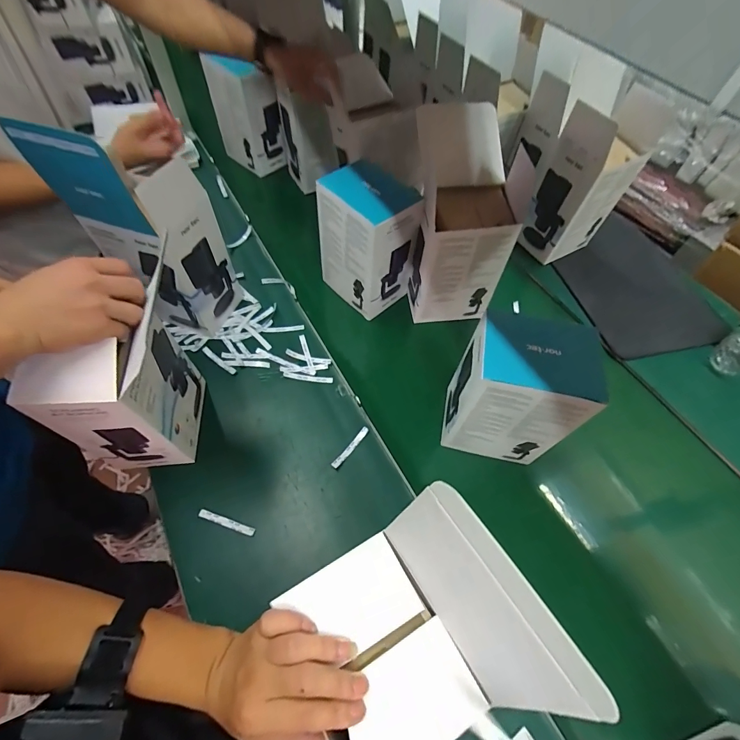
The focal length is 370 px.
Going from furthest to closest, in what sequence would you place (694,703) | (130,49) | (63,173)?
(130,49)
(694,703)
(63,173)

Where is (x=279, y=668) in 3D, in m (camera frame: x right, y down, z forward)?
(-0.069, 0.226, 0.284)

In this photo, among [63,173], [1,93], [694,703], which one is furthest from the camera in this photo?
[694,703]

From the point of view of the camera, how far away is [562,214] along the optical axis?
782mm

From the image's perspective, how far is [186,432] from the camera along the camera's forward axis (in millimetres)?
565

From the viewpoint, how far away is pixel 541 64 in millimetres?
695

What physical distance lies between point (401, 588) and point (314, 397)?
0.40 meters

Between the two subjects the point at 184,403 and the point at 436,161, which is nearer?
the point at 184,403

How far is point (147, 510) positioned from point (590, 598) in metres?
1.29

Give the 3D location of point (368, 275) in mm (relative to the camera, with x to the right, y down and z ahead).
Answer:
(-3, -176, 694)

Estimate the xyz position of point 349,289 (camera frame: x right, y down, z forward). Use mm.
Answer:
(-42, -162, 758)

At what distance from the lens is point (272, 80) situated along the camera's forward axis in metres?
0.81

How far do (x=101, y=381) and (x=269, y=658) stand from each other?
31.8 cm

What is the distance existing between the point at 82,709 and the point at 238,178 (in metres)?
1.17

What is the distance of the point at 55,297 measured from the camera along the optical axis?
0.36m

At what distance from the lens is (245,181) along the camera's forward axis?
3.593ft

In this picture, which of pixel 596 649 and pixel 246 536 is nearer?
pixel 246 536

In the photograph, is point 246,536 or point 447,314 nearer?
point 246,536

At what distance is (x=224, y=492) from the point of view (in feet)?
1.92

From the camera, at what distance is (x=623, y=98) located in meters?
0.71

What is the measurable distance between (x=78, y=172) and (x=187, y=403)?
0.33 meters

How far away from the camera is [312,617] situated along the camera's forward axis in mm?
311

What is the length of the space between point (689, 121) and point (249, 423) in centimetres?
153.3
